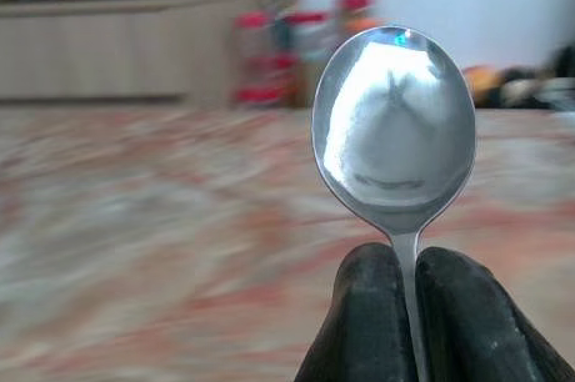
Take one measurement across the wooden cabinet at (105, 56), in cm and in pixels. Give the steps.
True span ≈ 16.0 cm
Edges: (105, 0), (105, 100)
Span in the image = 100 − 0 = 100 px
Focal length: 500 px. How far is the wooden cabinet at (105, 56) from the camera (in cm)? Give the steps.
Distance from the camera = focal length × true span ÷ span in the image = 500 × 16.0 ÷ 100 = 80.0 cm
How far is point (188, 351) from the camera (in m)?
0.275
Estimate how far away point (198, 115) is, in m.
0.760
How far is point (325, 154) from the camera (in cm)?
12.2
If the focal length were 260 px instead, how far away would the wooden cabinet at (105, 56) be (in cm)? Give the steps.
Distance from the camera = focal length × true span ÷ span in the image = 260 × 16.0 ÷ 100 = 41.6 cm
